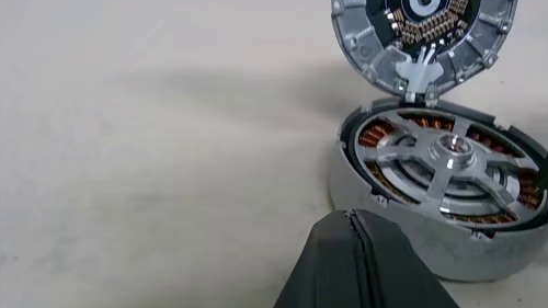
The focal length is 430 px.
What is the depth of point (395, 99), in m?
0.217
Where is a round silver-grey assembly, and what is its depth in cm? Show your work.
Pixel: (448, 174)
Endpoints: (349, 117), (542, 245)
Size in pixels = √((542 - 349)² + (245 - 117)²) = 232 px
Actual size ≈ 9.6 cm
Distance from the camera = focal length · actual size / size in pixels = 430 · 9.6 / 232 = 17.8 cm
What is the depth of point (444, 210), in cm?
15.8
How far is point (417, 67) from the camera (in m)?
0.204
